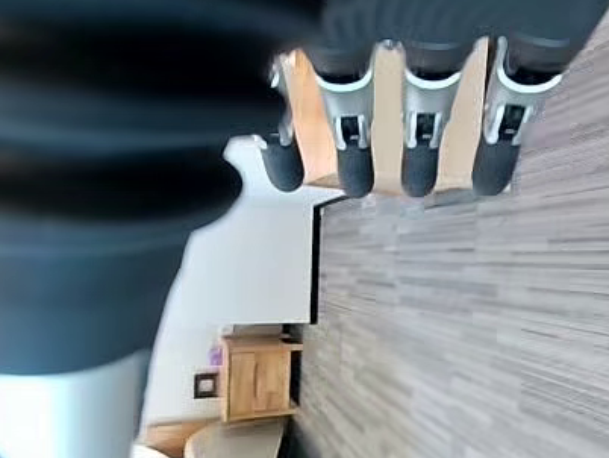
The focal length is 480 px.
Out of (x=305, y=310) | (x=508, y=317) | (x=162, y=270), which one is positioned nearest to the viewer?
(x=162, y=270)

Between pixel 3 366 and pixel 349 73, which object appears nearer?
pixel 3 366

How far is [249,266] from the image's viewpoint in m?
1.93

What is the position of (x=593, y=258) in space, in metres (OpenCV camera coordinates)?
(0.505, 0.051, 0.793)

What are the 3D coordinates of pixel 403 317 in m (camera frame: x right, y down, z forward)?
(0.288, 0.258, 1.350)

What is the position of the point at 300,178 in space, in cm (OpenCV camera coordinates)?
(-0.1, -2.2, 21.5)

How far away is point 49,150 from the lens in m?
0.07

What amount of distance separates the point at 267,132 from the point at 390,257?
140.1 cm

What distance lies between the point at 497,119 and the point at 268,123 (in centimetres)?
8.0

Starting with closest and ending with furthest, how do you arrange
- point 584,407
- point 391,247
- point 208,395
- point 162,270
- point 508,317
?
point 162,270, point 584,407, point 508,317, point 391,247, point 208,395

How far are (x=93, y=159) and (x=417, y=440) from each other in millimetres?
1356

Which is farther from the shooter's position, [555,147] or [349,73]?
[555,147]

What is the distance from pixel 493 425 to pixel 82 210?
1.10 m

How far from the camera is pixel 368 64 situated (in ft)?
0.43

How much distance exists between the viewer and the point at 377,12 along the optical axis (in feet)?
0.27

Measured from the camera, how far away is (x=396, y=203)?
144.6cm

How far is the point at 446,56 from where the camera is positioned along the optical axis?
11.6 centimetres

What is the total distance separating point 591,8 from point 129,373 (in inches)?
4.91

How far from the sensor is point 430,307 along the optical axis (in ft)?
4.03

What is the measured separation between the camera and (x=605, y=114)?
79.6 cm

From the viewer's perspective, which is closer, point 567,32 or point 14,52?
point 14,52

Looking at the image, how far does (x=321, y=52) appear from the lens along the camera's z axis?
11.6cm

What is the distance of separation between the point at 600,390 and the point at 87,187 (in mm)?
913
